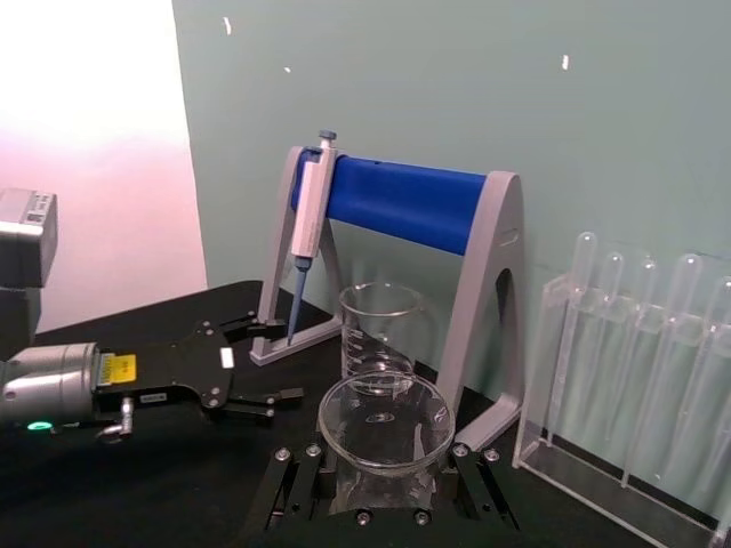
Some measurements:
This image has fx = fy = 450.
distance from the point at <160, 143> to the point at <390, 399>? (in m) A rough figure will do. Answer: I get 0.98 m.
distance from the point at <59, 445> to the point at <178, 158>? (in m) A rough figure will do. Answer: I get 0.71 m.
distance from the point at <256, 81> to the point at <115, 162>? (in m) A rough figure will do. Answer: I get 0.39 m.
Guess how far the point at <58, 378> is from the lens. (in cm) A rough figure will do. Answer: Depth: 32 cm.
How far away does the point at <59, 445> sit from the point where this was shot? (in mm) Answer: Roughly 452 mm from the viewpoint.
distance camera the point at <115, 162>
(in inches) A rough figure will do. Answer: I'd say 36 in.
